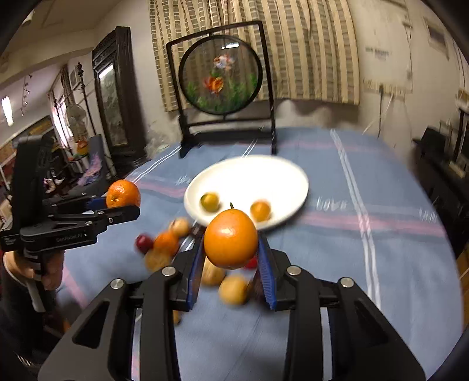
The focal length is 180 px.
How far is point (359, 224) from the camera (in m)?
0.255
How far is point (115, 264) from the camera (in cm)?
27.0
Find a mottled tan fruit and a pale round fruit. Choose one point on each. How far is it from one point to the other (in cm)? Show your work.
Mottled tan fruit: at (209, 201), depth ≈ 33.7 cm
Pale round fruit: at (233, 289), depth ≈ 19.2 cm
Offset in the image plane ≈ 10.6 cm
Depth offset = 33.7 - 19.2 = 14.5 cm
Straight-line distance = √(offset in the image plane² + depth offset²) = √(10.6² + 14.5²) = 18.0 cm
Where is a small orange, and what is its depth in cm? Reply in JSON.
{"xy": [122, 192], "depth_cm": 17.5}
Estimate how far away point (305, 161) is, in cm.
47.0
